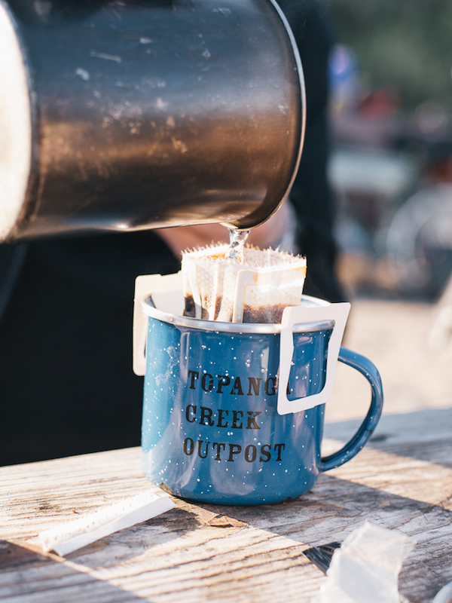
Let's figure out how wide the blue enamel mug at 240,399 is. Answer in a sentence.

Edge to edge, the blue enamel mug at 240,399 spans 10.1 cm.

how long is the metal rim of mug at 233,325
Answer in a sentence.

From one end to the other, the metal rim of mug at 233,325 is roughly 8.5 cm.

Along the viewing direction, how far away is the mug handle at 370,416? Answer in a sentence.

The camera's distance to the mug handle at 370,416 comes out to 44.8 cm.

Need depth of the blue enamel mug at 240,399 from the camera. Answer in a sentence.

The distance from the camera to the blue enamel mug at 240,399 is 40.9 cm.

